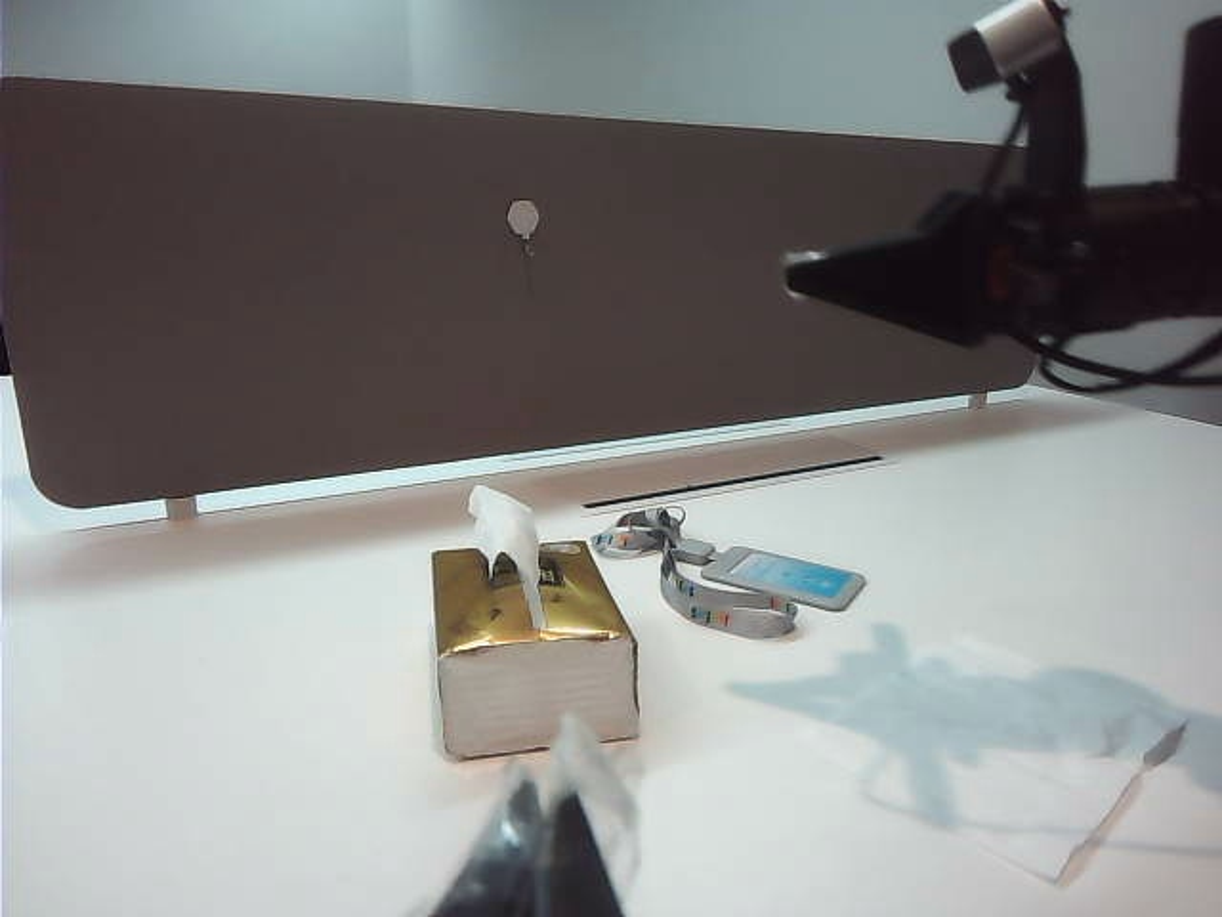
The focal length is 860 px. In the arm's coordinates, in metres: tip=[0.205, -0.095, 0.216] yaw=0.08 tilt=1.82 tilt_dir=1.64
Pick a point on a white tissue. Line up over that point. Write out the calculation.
White tissue: pixel (506, 533)
Where the gripper would land: below the image
Error right in the image ≈ -0.062 m
Error up in the image ≈ 0.358 m
Image right, in the arm's axes = (cos(yaw), sin(yaw)) = (cos(0.08), sin(0.08)) = (0.997, 0.080)
Image up, in the arm's axes = (-sin(yaw), cos(yaw)) = (-0.080, 0.997)
Move = error right × image right + error up × image up = -0.062 × (0.997, 0.080) + 0.358 × (-0.080, 0.997) = (-0.090, 0.352) m
New position = tip + move = (0.205, -0.095) + (-0.090, 0.352) = (0.115, 0.257) m
Distance to move = √((-0.090)² + 0.352²) = 0.363 m
Already lined up (within 0.02 m)? 0.363 ≥ 0.02, so no
